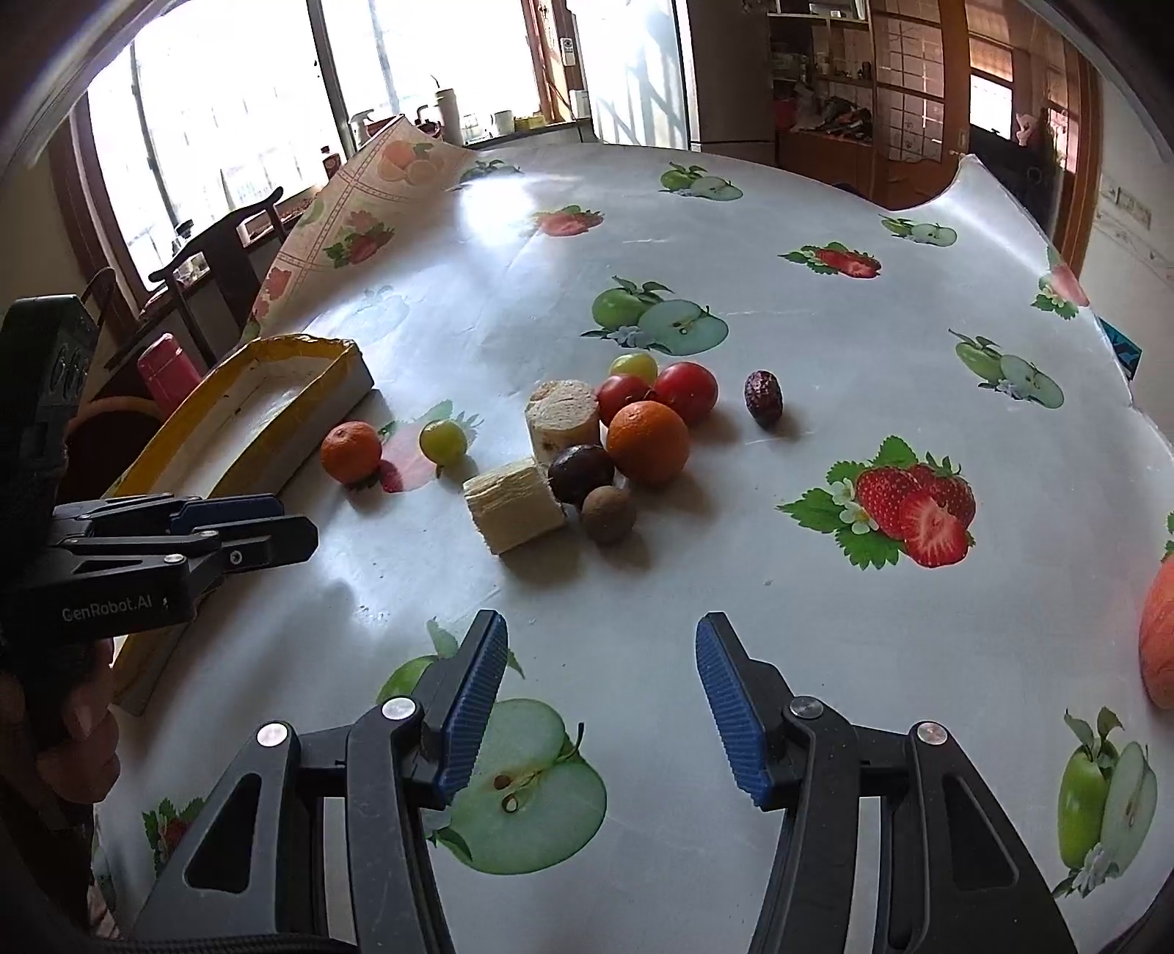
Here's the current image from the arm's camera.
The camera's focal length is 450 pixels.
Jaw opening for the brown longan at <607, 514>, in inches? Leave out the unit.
0.9

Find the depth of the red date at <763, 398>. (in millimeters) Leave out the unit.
197

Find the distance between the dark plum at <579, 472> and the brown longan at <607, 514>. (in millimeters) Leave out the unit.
24

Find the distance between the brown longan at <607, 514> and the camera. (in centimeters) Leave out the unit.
16.9

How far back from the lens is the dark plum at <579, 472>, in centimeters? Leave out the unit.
18.3

